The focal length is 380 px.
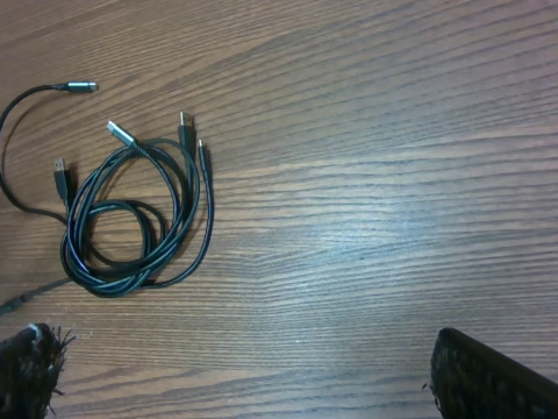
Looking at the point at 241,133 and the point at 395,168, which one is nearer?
the point at 395,168

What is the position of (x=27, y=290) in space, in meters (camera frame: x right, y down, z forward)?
(-0.259, 0.083, 0.368)

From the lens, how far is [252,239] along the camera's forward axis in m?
0.314

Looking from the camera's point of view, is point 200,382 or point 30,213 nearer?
point 200,382

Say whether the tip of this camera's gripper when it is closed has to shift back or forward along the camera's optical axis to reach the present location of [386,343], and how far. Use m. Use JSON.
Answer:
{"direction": "forward", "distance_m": 0.182}

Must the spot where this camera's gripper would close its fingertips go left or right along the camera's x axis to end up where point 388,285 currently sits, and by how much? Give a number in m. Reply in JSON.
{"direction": "right", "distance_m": 0.087}

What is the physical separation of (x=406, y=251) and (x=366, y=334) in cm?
6.7

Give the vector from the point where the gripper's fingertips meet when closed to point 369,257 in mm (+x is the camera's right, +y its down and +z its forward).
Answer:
(74, 2, 194)

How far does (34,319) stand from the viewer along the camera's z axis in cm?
36.0

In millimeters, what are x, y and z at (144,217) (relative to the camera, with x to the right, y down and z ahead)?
(-126, 7, 345)

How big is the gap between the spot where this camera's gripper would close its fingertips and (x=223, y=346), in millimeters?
229

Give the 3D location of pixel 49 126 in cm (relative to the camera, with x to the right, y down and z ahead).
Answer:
(-25.2, -9.1, 39.4)

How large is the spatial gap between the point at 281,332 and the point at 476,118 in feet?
0.709

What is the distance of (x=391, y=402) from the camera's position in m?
0.270

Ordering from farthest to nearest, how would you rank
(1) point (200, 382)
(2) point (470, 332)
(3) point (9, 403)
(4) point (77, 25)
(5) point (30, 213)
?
(4) point (77, 25) > (5) point (30, 213) > (1) point (200, 382) > (2) point (470, 332) > (3) point (9, 403)

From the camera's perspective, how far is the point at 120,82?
0.378 metres

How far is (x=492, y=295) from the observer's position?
0.868ft

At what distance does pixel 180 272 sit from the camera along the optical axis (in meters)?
0.327

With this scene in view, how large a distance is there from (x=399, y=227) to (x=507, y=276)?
0.075 metres

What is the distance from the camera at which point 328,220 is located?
0.301 metres

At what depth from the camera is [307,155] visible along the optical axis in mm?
314

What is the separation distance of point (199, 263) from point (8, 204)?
0.806 feet

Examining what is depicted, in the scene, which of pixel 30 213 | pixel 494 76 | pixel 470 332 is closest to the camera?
pixel 470 332

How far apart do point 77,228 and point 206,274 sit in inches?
5.32

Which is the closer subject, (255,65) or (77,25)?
(255,65)

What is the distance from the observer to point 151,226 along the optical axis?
1.120 feet

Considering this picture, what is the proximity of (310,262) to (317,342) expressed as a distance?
60 mm
